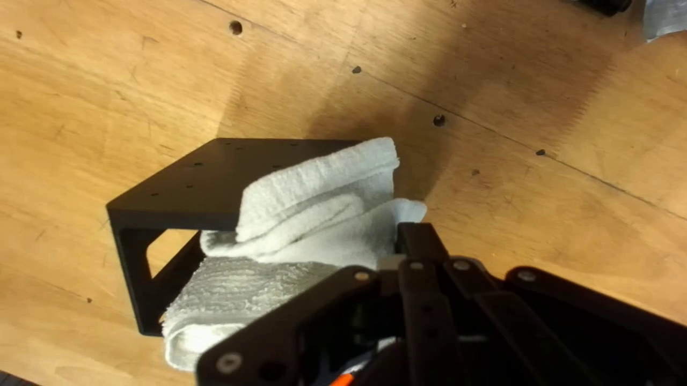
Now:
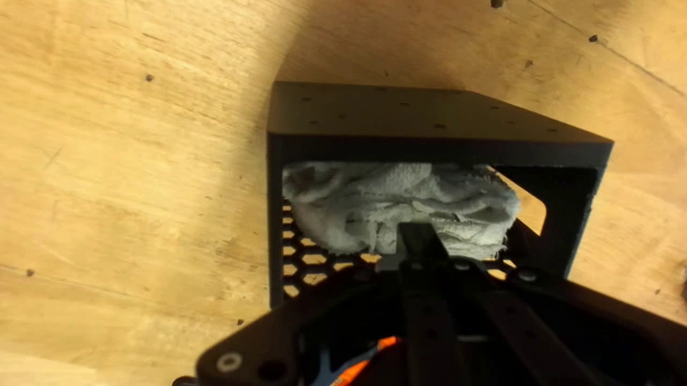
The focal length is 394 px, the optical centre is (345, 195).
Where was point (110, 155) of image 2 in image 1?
hidden
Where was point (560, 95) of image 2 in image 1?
[510, 199]
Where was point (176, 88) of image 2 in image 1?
hidden
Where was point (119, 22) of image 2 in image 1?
[145, 137]
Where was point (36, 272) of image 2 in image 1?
[93, 300]
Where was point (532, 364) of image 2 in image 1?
on the gripper
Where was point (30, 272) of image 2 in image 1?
[89, 300]
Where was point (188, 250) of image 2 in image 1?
hidden
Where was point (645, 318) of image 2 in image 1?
on the gripper
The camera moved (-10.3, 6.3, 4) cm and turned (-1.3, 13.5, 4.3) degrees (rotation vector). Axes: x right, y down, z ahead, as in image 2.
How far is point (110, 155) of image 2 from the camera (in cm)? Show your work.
Same point in image 1: hidden, so can't triangulate
Estimated depth: about 25.9 cm
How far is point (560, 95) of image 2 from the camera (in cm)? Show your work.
Same point in image 1: (510, 199)
Lens distortion: small
Corrected for the turn = (510, 199) rotated by (1.3, -13.5, -4.3) degrees = (409, 182)
Parallax in x = 409 - 560 = -151 px
Pixels from centre = 409 - 345 = 64 px
Depth = (focal length * move right - pixels from centre * move ahead) / parallax = (394 * (-10.3) - 64 * 4) / (-151) = (-4058.2 - 256) / (-151) = -4314.2 / (-151) = 28.6 cm
